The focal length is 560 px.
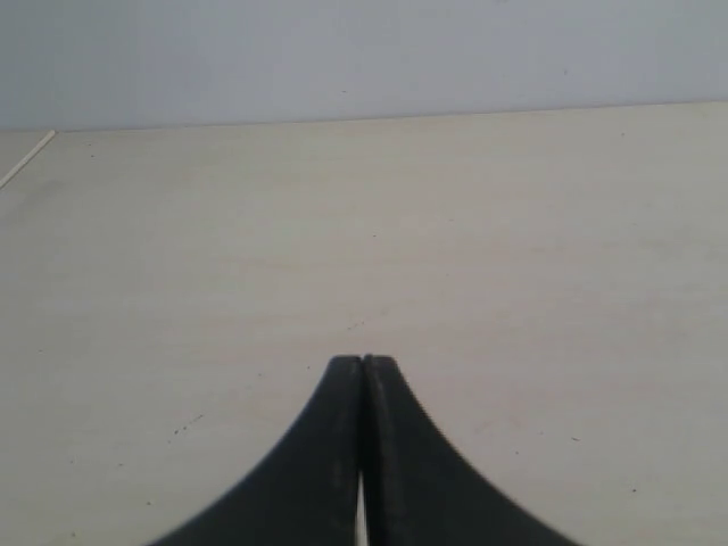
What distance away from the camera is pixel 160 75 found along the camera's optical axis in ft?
2.09

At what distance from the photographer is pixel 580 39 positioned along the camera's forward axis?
0.61m

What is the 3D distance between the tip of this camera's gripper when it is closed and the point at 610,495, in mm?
217

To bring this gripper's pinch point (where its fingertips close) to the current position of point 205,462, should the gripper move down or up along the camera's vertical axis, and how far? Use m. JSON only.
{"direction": "down", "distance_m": 0.083}

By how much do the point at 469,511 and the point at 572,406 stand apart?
28.3 centimetres

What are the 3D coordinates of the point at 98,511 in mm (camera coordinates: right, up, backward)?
(-132, -132, -283)

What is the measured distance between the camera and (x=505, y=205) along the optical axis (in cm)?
49.8

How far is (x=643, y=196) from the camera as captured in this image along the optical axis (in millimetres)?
500

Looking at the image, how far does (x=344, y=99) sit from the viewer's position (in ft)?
2.15

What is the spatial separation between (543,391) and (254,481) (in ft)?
0.95

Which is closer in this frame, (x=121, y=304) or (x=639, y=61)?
(x=121, y=304)

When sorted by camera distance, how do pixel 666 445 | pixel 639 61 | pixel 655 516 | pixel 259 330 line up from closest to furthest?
1. pixel 655 516
2. pixel 666 445
3. pixel 259 330
4. pixel 639 61

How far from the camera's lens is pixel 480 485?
2.85 inches

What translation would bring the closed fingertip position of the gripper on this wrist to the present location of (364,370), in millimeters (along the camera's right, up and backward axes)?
(-1, 8, 12)

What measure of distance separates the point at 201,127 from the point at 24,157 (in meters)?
0.19

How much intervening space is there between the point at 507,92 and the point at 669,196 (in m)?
0.23

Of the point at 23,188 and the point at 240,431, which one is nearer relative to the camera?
the point at 240,431

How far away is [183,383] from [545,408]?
0.710ft

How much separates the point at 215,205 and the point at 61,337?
183 mm

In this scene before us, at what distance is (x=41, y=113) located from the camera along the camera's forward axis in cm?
66.7

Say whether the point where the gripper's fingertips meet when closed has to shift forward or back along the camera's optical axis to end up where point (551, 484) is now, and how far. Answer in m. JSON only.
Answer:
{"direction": "forward", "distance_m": 0.163}

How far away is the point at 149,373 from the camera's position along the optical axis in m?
0.36

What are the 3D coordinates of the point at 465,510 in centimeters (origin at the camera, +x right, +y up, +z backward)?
(1.2, -3.1, -6.6)

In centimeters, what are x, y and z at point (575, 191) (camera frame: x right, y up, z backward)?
(19.4, 5.1, -51.3)

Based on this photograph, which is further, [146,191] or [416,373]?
[146,191]

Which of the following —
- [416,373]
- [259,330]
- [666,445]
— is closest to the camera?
[666,445]

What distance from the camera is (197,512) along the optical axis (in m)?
0.28
